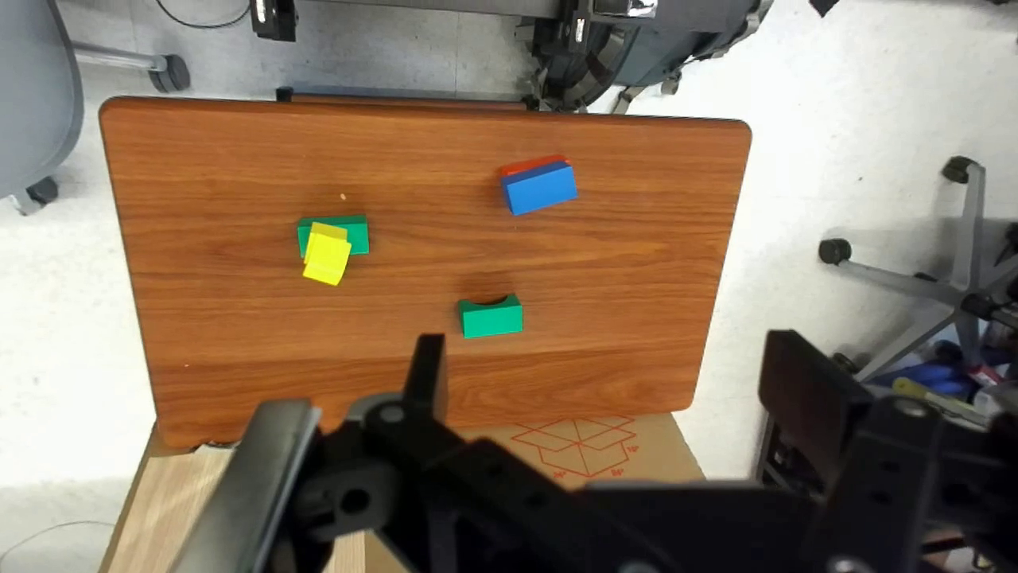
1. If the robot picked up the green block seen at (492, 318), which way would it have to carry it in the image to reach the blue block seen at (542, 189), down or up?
Up
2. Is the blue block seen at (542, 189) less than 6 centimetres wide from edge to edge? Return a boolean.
True
